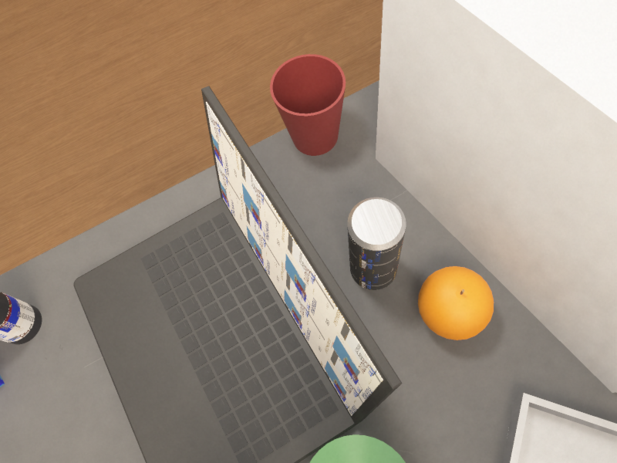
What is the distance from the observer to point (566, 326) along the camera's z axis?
19.78 inches

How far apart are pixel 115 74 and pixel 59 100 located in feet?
0.75

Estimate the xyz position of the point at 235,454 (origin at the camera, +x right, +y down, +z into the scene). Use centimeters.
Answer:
(-7.3, 22.3, 51.0)

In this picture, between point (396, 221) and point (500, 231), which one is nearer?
point (396, 221)

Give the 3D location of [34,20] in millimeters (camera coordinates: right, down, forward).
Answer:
(-1124, -865, 2093)

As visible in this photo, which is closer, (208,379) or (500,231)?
(500,231)

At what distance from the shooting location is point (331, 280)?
1.248ft

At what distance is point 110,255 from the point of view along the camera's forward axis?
2.040ft

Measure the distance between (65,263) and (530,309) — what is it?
0.54 meters

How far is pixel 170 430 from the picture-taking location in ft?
1.72

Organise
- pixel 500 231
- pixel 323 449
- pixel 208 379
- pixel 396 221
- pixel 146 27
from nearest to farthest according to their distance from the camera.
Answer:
pixel 323 449
pixel 396 221
pixel 500 231
pixel 208 379
pixel 146 27

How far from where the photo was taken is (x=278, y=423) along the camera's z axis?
20.33 inches

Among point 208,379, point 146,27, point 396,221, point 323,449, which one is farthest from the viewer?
point 146,27

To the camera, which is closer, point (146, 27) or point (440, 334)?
point (440, 334)

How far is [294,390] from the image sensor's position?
0.53 meters

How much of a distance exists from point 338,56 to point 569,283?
5.196 feet

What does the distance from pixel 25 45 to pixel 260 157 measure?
1.87 metres

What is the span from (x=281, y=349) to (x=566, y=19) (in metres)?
0.39

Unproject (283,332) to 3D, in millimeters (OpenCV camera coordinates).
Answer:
(-27, 110, 552)

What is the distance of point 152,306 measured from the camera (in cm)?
57.8

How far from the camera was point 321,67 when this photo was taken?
1.938 ft

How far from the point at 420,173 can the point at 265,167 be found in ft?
0.66

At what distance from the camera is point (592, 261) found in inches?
15.76
